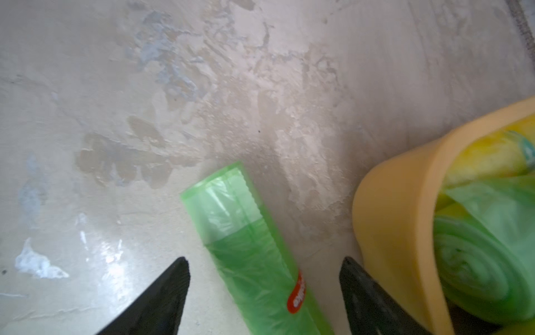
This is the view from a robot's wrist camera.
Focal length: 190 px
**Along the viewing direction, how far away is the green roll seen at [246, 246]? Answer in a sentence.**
The distance from the camera to the green roll seen at [246, 246] is 107 mm.

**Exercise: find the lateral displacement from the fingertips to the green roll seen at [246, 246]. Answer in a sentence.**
The horizontal offset in the image from the tool tip to the green roll seen at [246, 246] is 11 mm to the left.

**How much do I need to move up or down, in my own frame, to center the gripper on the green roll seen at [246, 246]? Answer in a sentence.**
In gripper coordinates, the vertical delta from the gripper's pointing axis to the green roll seen at [246, 246] is 2 mm up.

